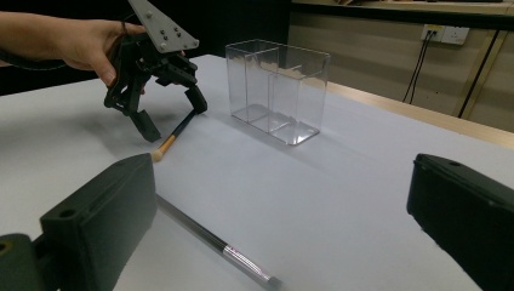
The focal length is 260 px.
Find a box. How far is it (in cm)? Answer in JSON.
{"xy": [291, 79], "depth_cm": 27.7}
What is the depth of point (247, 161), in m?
0.294
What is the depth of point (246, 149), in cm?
31.5
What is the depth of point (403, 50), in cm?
129.7
